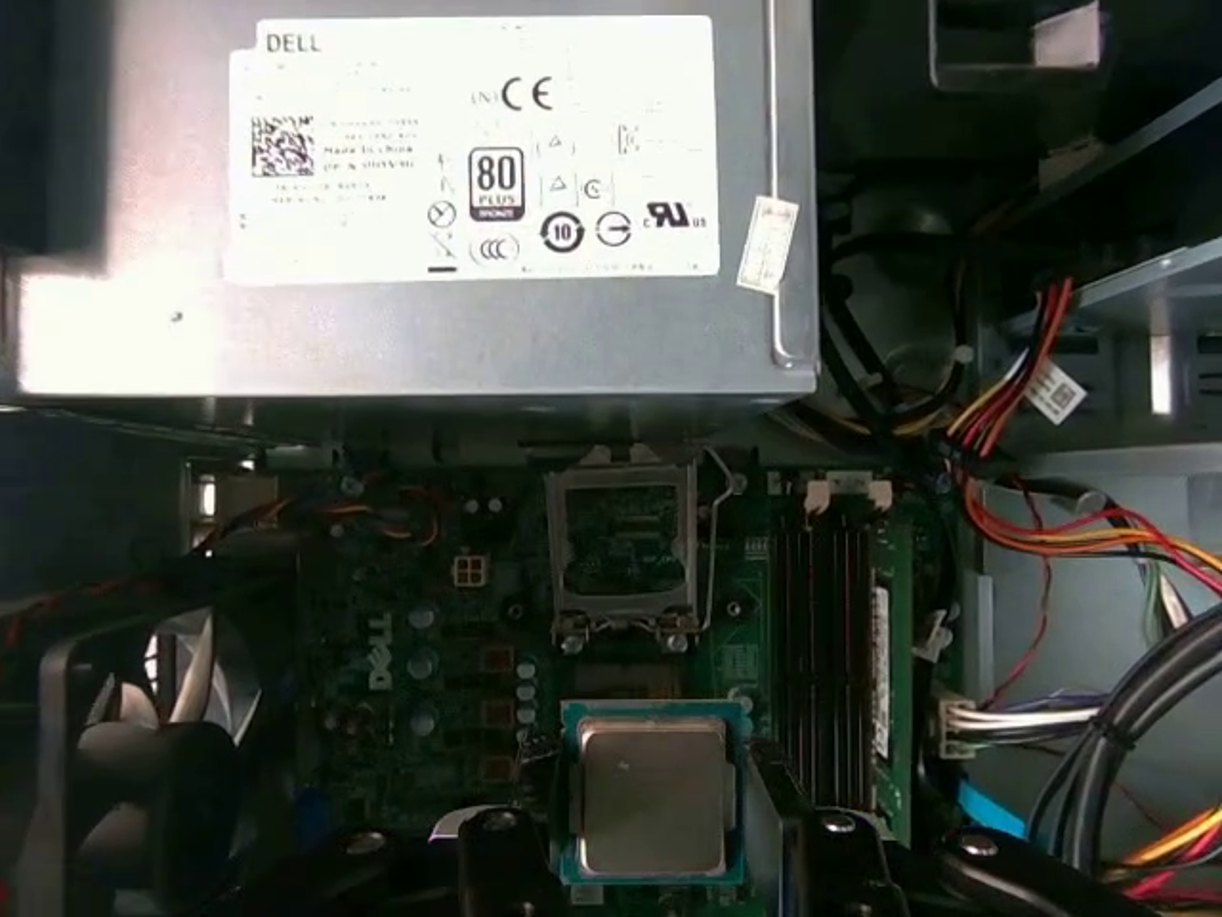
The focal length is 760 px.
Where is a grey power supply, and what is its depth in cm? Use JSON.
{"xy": [422, 190], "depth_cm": 12.0}
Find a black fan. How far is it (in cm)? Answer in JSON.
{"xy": [134, 746], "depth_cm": 15.3}
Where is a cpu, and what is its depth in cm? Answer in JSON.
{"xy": [650, 795], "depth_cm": 15.2}
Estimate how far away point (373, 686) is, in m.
0.26
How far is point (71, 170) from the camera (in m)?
0.12
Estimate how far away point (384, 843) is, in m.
0.10
